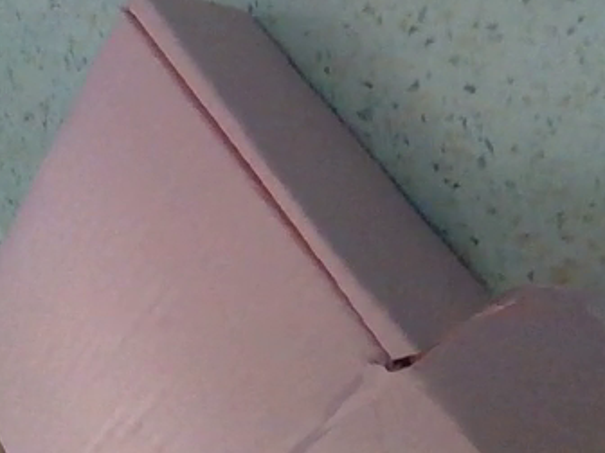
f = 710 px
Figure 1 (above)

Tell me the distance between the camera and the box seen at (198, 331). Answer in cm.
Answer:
approximately 15.9 cm
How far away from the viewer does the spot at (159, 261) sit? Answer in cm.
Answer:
approximately 16.4 cm
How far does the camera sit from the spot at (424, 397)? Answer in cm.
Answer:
approximately 12.7 cm
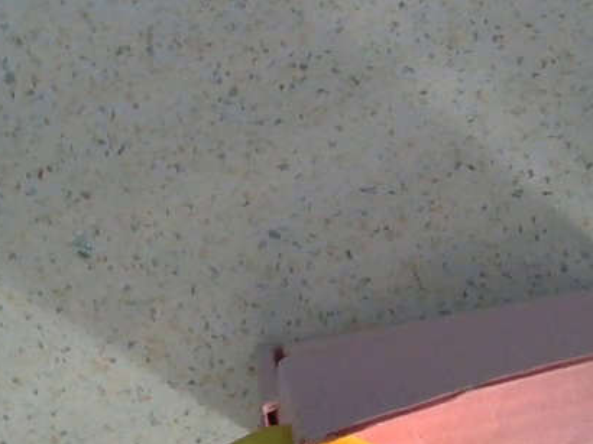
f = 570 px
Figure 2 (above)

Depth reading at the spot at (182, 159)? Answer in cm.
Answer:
approximately 21.7 cm
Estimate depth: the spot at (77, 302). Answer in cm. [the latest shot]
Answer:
approximately 20.8 cm
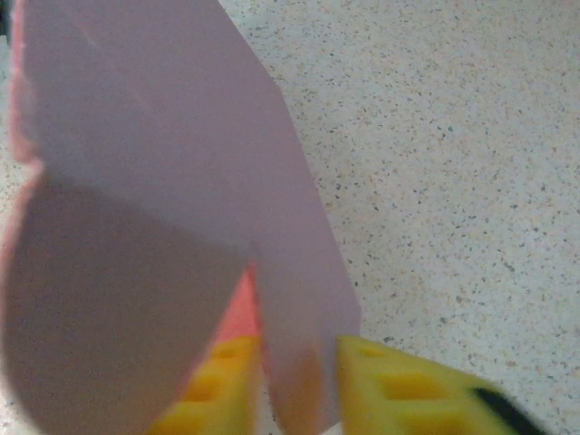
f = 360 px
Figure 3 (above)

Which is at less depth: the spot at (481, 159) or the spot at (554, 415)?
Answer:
the spot at (554, 415)
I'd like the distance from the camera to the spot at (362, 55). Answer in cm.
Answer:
approximately 28.7 cm
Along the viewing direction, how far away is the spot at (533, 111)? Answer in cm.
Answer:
approximately 28.6 cm
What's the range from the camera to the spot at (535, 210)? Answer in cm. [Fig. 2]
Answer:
approximately 22.3 cm
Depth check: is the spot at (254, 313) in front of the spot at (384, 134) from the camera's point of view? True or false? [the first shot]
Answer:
true
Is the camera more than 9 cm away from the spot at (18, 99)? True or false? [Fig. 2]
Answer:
true
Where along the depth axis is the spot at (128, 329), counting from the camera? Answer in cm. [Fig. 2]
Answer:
approximately 20.8 cm
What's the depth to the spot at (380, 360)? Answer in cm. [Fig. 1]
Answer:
approximately 13.2 cm
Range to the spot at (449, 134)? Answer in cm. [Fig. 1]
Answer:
approximately 16.3 cm
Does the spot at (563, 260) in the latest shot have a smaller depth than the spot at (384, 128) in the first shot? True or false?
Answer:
false
